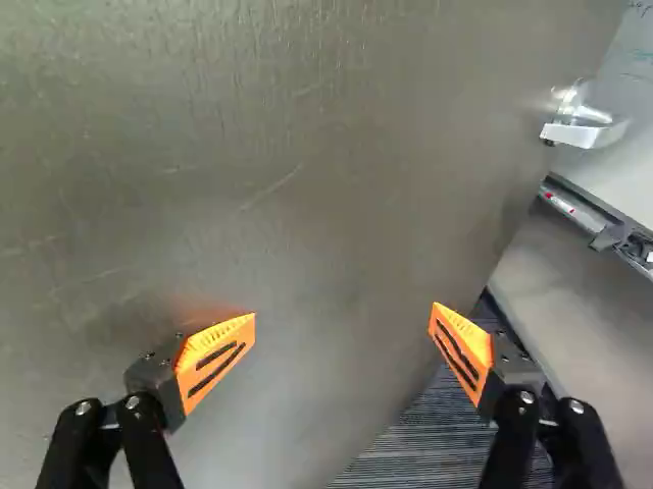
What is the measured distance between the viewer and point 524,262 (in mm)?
1186

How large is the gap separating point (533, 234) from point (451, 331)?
133.6 centimetres

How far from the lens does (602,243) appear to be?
0.629m

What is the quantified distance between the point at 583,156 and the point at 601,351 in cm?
68.1

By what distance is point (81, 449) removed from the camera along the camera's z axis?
8.2cm

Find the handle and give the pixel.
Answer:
(581, 127)

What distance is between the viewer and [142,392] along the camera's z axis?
101 millimetres

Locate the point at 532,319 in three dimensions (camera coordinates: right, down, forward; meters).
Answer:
(0.910, 0.300, 1.116)

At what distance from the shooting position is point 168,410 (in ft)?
0.353

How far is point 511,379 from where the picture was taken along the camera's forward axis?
4.47 inches

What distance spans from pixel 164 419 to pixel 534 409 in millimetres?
150

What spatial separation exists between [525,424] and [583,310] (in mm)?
1203

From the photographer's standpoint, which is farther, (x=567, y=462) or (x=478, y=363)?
(x=478, y=363)

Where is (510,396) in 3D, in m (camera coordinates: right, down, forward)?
(0.076, 0.062, 0.105)

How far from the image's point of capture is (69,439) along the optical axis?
8.5 cm

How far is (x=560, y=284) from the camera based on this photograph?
1006 mm

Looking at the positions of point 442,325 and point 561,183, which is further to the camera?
point 561,183

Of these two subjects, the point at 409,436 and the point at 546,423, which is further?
the point at 409,436
